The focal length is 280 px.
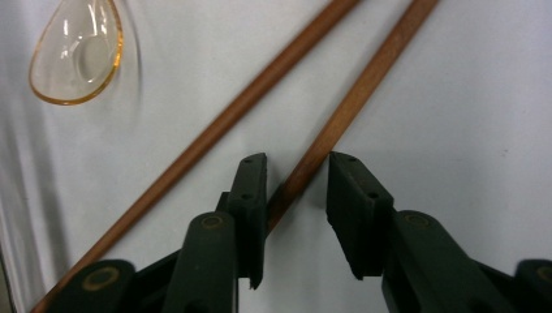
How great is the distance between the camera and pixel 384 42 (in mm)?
100

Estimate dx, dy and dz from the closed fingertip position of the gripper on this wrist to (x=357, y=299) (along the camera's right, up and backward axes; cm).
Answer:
(2.4, -5.0, -0.1)

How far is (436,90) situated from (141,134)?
4.38 inches

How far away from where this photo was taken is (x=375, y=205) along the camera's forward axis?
68mm

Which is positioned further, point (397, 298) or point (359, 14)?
point (359, 14)

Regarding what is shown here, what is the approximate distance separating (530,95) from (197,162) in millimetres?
124

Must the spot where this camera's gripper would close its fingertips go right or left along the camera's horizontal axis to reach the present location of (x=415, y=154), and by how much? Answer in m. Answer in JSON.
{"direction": "right", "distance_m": 0.043}

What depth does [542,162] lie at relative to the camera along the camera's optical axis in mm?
103

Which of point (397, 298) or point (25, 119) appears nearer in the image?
point (397, 298)

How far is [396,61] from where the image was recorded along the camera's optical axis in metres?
0.100

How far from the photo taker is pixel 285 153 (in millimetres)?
107

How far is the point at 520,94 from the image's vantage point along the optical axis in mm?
100

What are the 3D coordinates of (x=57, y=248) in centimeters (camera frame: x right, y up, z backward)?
(-9.1, -3.8, -11.7)

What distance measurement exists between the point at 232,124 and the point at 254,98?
0.013 m

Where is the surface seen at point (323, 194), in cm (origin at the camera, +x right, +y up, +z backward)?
(1.8, -1.5, -10.9)

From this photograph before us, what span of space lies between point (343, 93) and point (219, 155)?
0.052m

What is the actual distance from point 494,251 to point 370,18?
3.94 inches

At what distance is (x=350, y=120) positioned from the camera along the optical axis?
0.342ft

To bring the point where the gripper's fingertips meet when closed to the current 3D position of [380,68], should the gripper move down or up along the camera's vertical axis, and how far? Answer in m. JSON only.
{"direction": "up", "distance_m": 0.039}

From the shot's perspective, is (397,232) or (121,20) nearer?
(397,232)

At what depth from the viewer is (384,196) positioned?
0.225 feet

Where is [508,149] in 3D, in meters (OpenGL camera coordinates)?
(0.086, 0.003, -0.103)

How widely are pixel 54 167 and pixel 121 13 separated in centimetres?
6.6

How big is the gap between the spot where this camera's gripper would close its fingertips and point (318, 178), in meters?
0.008

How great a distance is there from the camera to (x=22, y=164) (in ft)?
0.367
